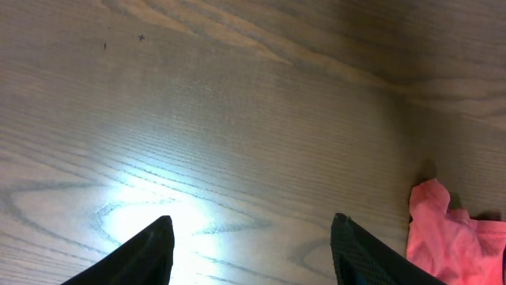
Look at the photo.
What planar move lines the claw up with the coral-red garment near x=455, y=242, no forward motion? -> Go 9.0 inches to the right and 5.9 inches down.
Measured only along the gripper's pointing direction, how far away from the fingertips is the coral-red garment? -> It's 5.6 inches.
